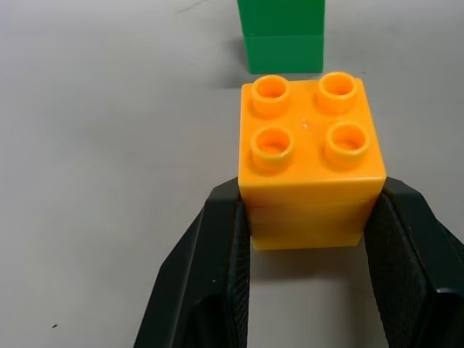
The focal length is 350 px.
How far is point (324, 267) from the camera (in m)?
0.087
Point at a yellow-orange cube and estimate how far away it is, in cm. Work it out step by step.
Position in the image: (310, 162)
Edge pixels: (238, 164), (382, 157)
Apparent size = sqrt((382 - 238)**2 + (164 - 157)**2) = 144 px
Actual size ~ 3.2 cm
Depth = focal length * actual size / apparent size = 350 * 3.2 / 144 = 7.8 cm
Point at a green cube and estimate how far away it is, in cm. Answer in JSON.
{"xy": [283, 16], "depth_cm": 12.1}
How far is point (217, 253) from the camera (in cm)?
6.4
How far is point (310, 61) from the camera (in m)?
0.135
